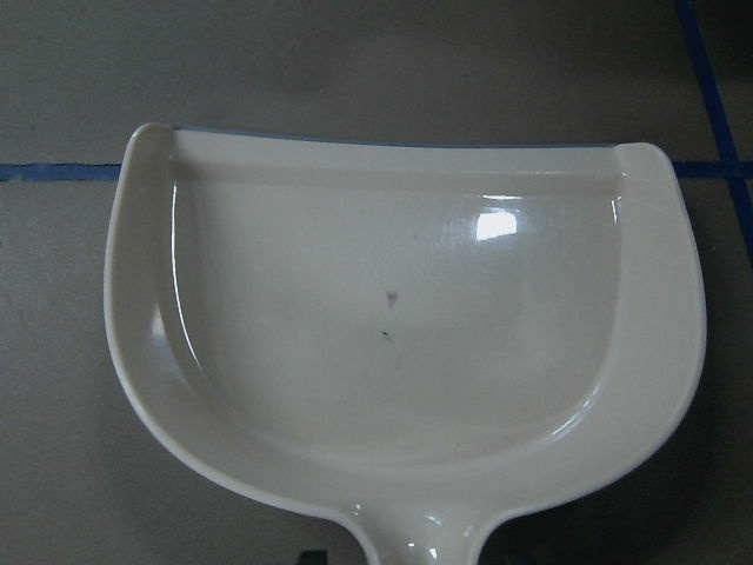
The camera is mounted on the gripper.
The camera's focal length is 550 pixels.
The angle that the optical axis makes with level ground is 70°.
